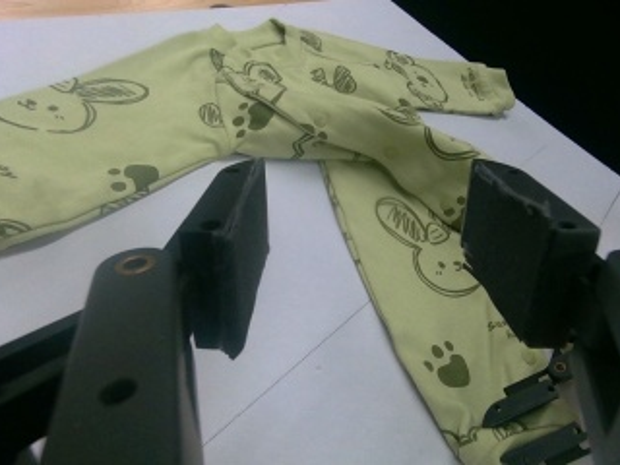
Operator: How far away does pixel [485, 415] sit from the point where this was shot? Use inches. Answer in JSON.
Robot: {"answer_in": 8.1}
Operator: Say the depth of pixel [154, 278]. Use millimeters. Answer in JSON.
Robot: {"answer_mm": 76}
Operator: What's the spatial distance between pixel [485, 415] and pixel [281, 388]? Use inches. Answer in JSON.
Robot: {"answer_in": 4.1}
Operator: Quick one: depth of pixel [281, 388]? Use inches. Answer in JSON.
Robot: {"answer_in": 7.8}
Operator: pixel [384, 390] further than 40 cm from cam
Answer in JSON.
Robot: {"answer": false}
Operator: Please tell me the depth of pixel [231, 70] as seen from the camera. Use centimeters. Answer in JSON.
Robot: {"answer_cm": 33.6}
